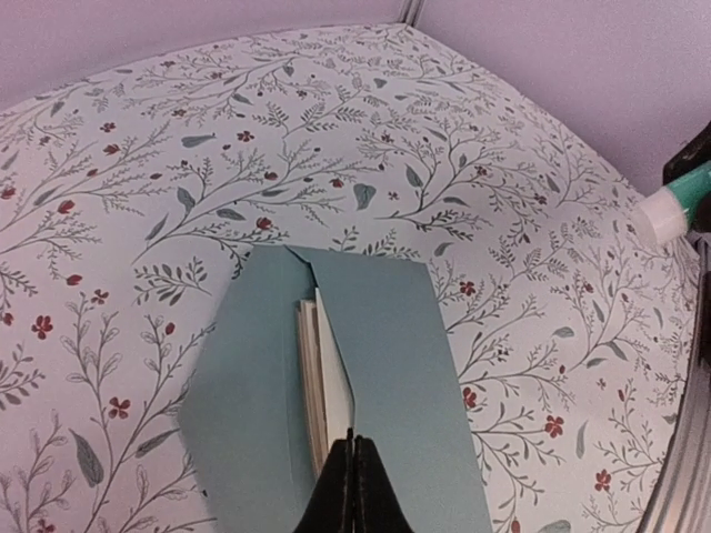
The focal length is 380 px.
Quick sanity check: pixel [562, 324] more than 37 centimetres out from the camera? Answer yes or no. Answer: No.
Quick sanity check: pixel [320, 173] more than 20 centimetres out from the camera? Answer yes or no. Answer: Yes.
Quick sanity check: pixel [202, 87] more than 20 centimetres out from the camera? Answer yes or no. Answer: Yes.
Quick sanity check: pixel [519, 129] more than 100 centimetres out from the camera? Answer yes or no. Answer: No.
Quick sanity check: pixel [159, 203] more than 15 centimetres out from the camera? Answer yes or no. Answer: Yes.
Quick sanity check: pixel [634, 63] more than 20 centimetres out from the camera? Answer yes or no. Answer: Yes.
